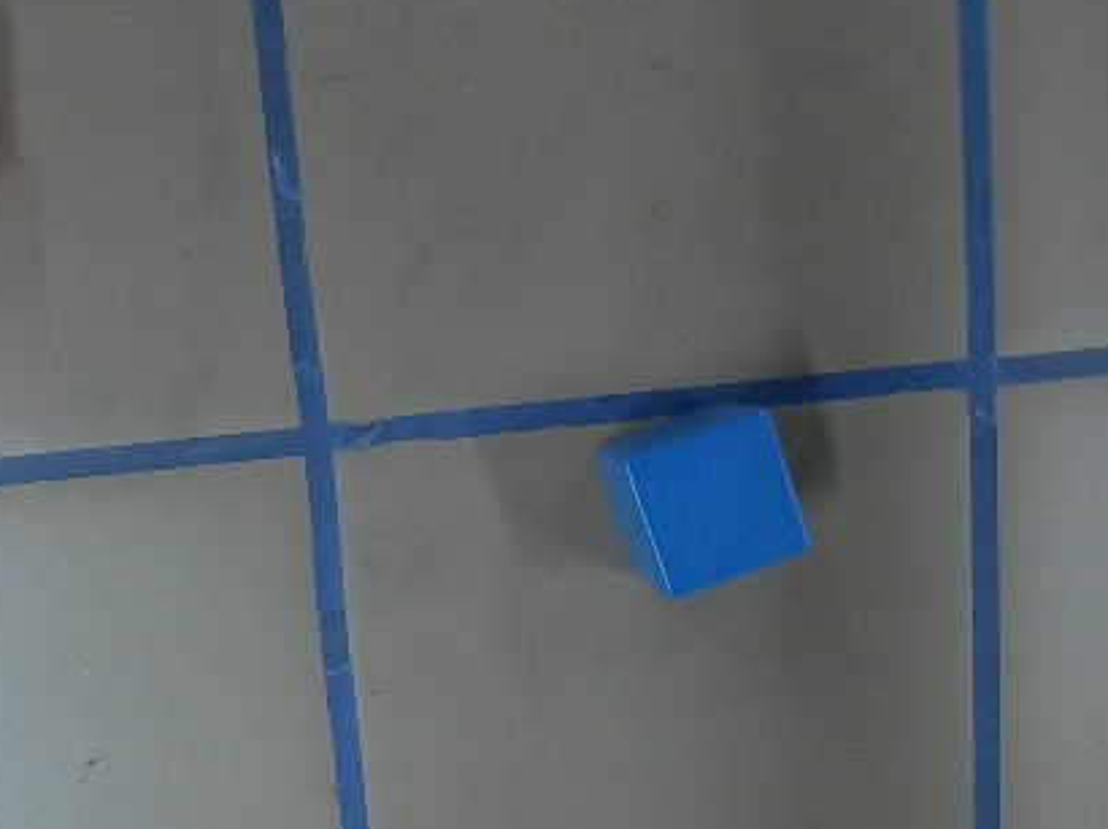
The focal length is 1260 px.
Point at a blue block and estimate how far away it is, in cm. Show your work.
Location: (703, 498)
Edge pixels: (678, 422), (731, 575)
Apparent size = sqrt((731 - 678)^2 + (575 - 422)^2) = 162 px
Real size: about 5.2 cm
Depth = focal length * real size / apparent size = 1260 * 5.2 / 162 = 40.4 cm
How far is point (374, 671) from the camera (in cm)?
45.6
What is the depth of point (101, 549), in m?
0.447
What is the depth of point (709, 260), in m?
0.435
